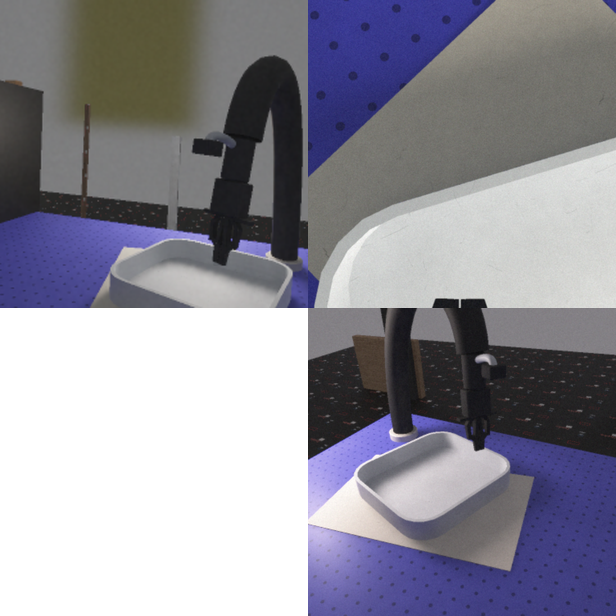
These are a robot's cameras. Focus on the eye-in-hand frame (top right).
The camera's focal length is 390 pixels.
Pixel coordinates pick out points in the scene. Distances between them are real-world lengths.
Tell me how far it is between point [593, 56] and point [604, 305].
18.5 cm
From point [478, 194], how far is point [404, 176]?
5.6 cm
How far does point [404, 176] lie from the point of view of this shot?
28.4 cm
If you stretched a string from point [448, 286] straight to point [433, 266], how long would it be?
1.8 cm
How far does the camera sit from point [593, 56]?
29.7 cm
